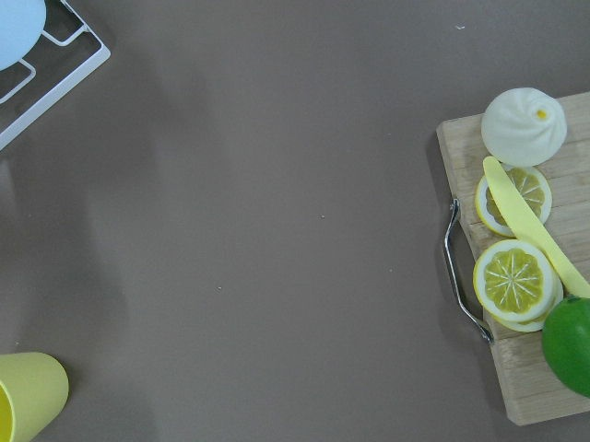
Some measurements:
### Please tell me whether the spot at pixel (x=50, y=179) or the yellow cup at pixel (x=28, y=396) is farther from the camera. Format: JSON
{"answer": "spot at pixel (x=50, y=179)"}

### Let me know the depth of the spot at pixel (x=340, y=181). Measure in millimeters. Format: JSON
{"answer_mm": 354}

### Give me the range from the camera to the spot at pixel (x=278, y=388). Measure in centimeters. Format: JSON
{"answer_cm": 33.7}

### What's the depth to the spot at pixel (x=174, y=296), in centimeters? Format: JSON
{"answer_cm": 34.7}

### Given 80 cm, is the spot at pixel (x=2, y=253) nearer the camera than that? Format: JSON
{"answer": true}

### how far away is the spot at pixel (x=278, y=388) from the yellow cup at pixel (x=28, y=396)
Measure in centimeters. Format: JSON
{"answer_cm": 17.5}

